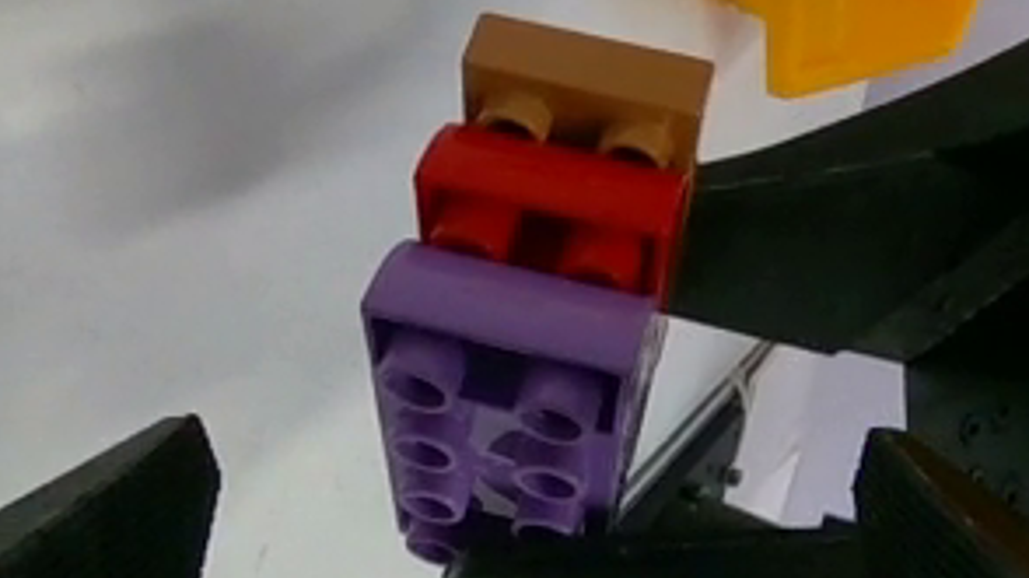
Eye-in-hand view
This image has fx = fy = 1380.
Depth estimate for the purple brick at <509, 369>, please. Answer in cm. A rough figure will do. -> 16 centimeters
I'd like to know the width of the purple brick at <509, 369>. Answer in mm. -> 31 millimeters
